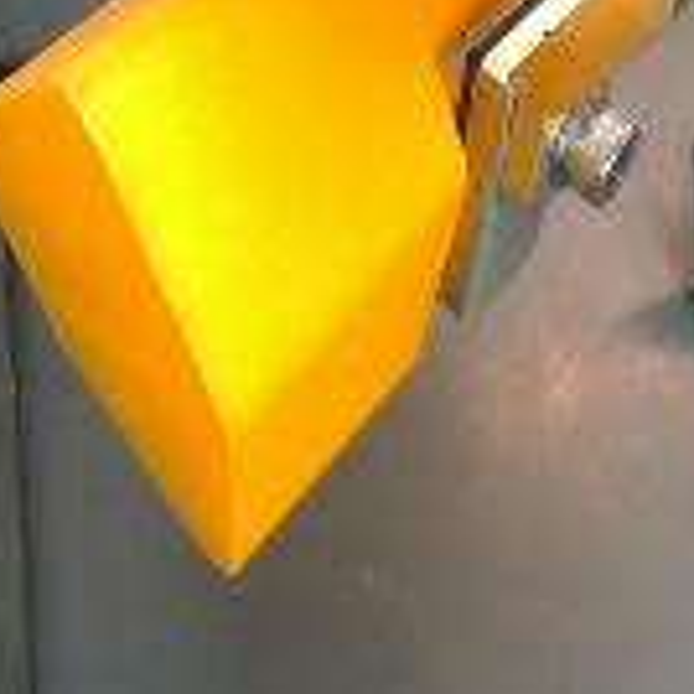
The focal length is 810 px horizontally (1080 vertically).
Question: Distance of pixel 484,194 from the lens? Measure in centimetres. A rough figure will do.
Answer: The depth is 12 cm.

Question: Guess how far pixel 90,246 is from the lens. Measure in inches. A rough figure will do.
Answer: Pixel 90,246 sits about 4 in away.

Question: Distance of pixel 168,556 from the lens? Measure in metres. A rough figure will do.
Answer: Around 0.22 m.

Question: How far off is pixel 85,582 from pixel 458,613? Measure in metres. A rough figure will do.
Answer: 0.10 m or so.

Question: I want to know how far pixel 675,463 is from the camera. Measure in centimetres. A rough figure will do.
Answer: 23 cm, roughly.

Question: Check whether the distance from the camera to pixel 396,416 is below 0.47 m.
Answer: Yes

